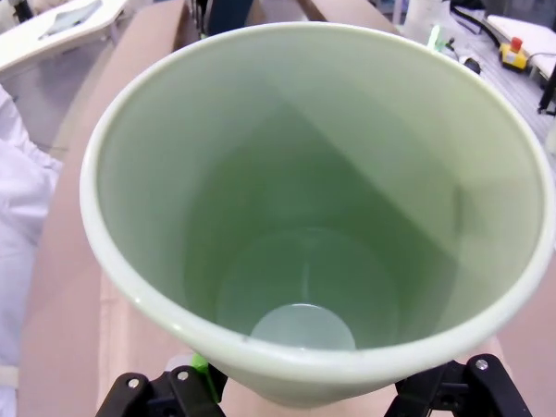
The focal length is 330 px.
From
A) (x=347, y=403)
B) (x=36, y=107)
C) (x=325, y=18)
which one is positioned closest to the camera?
(x=347, y=403)

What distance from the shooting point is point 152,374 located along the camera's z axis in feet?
0.766

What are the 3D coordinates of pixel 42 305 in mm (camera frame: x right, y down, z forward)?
(-243, 96, 273)

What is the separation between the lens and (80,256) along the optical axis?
0.307 meters

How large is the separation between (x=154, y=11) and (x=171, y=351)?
835 mm

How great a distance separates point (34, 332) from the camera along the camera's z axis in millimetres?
255

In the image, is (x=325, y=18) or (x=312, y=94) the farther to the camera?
(x=325, y=18)

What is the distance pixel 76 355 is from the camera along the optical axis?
0.244 meters

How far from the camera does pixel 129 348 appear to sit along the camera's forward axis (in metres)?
0.249

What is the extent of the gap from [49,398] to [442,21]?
110.2 cm

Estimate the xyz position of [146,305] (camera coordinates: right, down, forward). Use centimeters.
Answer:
(-2.6, 1.9, 6.0)

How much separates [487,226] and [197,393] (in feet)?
0.339

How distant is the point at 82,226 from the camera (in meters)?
0.331

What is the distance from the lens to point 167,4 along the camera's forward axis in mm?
758

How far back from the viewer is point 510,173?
0.270 feet

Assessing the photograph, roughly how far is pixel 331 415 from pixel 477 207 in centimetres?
19.5

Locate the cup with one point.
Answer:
(309, 215)
